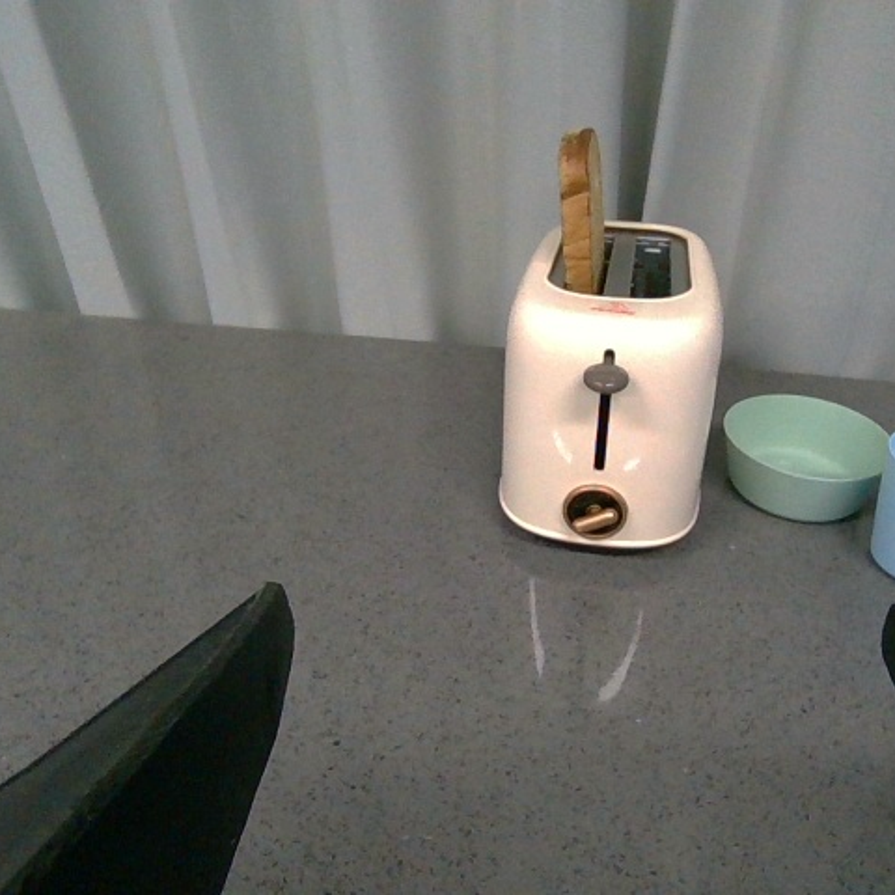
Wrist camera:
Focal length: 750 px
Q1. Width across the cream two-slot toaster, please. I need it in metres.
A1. 0.121

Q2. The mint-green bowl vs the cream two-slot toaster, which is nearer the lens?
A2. cream two-slot toaster

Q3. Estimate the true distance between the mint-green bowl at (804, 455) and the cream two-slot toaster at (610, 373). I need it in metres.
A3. 0.269

